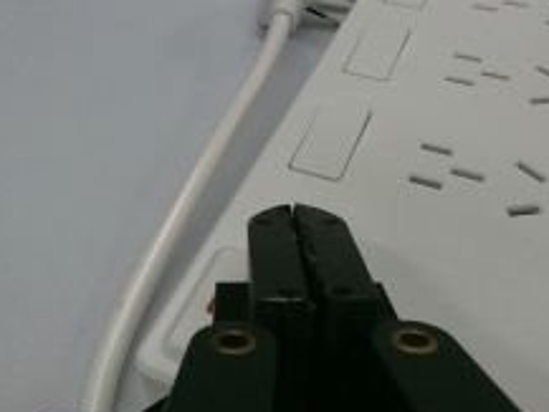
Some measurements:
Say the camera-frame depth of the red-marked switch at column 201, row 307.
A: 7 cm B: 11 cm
B
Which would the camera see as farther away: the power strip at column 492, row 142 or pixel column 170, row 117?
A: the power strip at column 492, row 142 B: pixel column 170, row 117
B
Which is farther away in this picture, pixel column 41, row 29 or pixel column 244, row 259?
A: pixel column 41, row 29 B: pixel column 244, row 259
A
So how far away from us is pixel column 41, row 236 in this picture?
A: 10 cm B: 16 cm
B
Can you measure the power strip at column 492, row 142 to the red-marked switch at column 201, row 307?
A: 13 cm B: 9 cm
B
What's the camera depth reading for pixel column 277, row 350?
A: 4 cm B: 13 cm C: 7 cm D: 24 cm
C
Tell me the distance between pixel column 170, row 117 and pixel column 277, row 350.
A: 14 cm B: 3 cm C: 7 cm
A
